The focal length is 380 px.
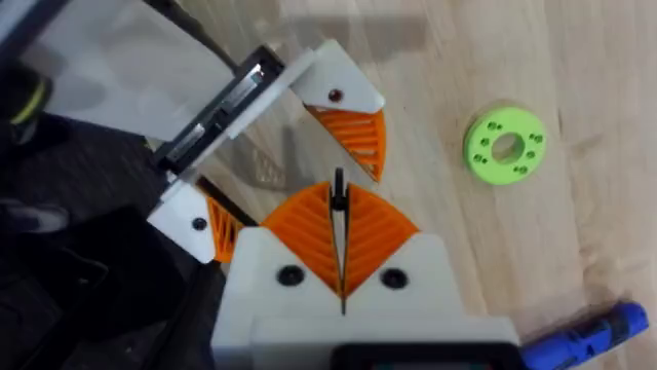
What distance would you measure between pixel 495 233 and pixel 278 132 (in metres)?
0.303

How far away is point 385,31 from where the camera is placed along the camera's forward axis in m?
0.388

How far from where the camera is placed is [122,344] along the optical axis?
1578mm

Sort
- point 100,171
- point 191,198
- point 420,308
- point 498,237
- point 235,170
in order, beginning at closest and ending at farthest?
point 420,308, point 191,198, point 235,170, point 498,237, point 100,171

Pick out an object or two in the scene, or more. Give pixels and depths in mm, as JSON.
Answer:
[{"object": "thin black pin", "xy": [337, 197], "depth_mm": 185}]

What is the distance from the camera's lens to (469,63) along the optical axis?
404mm

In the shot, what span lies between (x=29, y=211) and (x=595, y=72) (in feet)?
5.198

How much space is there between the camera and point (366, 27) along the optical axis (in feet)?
1.266

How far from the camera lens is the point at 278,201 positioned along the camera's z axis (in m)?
0.455

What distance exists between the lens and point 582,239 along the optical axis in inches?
19.44

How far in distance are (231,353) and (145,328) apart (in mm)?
1707

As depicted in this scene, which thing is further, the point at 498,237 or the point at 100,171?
the point at 100,171

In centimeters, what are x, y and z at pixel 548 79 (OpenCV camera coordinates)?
(23.8, -11.0, 41.4)

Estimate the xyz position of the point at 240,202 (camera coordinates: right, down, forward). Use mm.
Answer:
(-111, 28, 453)

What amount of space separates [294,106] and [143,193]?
43.73 inches

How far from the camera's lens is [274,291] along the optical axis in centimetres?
13.2

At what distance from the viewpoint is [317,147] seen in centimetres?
43.2

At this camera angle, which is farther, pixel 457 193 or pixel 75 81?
pixel 457 193
